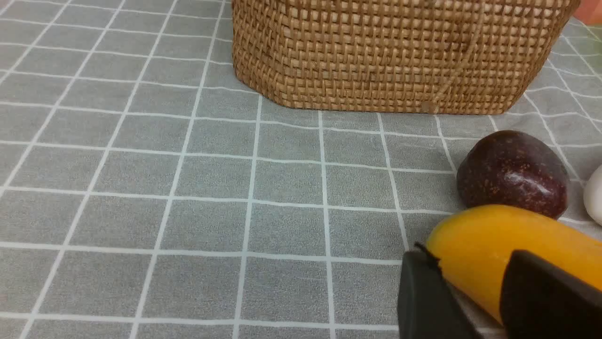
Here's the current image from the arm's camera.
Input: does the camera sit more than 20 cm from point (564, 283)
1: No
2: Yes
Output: 1
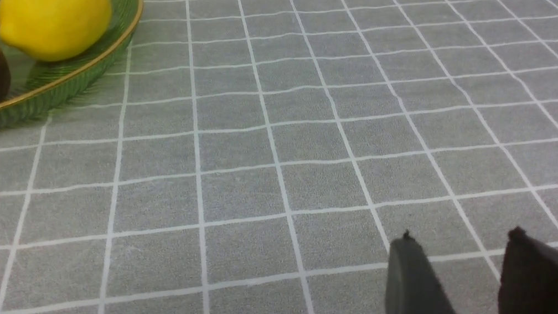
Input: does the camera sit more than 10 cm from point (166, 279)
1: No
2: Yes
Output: 2
